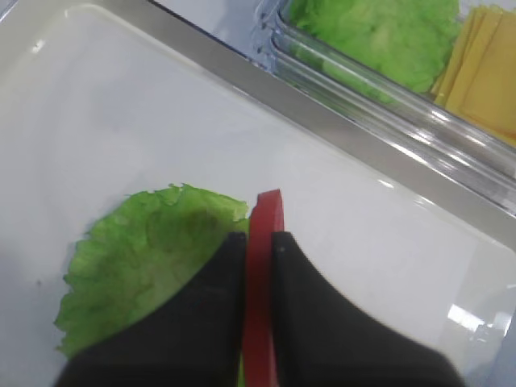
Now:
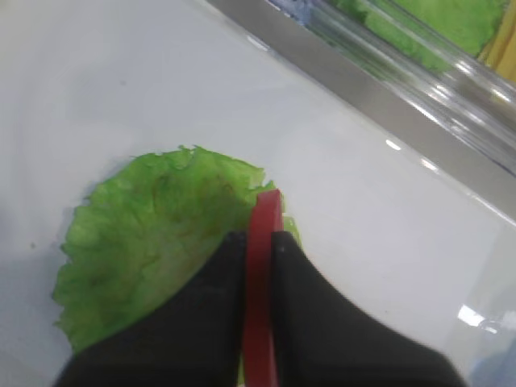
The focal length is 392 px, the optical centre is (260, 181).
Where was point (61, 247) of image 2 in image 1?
[64, 277]
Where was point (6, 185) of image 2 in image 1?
[16, 227]
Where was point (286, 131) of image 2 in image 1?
[265, 165]
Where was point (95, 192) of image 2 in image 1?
[95, 227]
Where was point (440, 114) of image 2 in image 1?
[400, 143]
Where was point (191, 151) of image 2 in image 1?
[180, 188]
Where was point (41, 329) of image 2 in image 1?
[47, 356]
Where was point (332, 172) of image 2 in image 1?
[309, 200]
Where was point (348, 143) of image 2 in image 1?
[323, 173]
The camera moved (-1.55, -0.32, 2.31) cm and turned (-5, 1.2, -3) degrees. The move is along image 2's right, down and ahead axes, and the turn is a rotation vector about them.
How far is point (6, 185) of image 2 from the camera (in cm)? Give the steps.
Same point in image 1: (16, 227)
Lens distortion: small
With the camera's turn undone = (16, 227) rotated by (5, -1.2, 3) degrees = (5, 180)
Disparity in y = 180 - 185 = -5 px, too small to triangulate
Depth by eye ~ 19.7 cm
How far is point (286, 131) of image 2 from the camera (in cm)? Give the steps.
Same point in image 1: (265, 165)
Lens distortion: small
With the camera's turn undone = (265, 165) rotated by (5, -1.2, 3) degrees = (259, 131)
Disparity in x = 259 - 286 = -27 px
Pixels from centre = 259 - 260 = -1 px
Depth = (focal length * move right - pixels from centre * move ahead) / disparity = (392 * (-1.55) - (-1) * 2.31) / (-27) = (-607.6 - (-2.31)) / (-27) = -605.29 / (-27) = 22.4 cm
